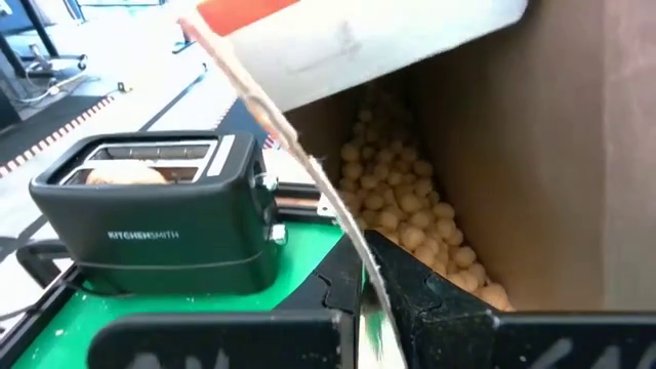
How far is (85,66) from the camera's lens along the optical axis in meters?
3.40

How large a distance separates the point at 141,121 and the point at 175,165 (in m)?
2.67

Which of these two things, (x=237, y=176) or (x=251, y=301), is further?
(x=251, y=301)

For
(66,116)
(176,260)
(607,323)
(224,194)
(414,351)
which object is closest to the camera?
(607,323)

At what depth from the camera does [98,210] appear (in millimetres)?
315

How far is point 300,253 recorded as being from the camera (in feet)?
1.46

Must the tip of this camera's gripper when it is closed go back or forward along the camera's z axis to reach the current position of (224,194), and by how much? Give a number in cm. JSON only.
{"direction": "forward", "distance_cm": 20.3}

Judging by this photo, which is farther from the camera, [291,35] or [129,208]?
[129,208]

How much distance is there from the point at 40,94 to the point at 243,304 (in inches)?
146.46

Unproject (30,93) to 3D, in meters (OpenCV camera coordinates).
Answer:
(-2.690, -0.840, 2.933)

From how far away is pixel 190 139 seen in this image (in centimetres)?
38.1

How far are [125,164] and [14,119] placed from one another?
10.685ft

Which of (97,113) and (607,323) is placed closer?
(607,323)

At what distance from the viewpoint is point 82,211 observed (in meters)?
0.32

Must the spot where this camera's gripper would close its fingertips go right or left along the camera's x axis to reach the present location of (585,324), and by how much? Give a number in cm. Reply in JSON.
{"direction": "right", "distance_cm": 1.7}

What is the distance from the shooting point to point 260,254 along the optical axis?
1.229 feet

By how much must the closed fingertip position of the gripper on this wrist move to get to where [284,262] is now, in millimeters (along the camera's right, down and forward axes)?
(-72, 79, 326)

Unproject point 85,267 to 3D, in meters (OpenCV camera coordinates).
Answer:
(-0.276, 0.089, 0.369)

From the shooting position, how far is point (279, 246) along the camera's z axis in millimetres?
428

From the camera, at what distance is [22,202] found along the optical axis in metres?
1.86

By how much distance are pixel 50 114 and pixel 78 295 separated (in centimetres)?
316.3

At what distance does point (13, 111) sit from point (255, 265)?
335.6 cm

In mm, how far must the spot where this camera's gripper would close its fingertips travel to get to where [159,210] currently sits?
269

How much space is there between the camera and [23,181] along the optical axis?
6.631 ft

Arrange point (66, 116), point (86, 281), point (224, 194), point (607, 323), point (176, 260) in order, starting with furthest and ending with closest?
point (66, 116) → point (86, 281) → point (176, 260) → point (224, 194) → point (607, 323)

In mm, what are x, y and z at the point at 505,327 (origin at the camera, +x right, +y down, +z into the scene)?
(18, 15, 35)

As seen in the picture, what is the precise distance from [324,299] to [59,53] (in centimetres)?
469.7
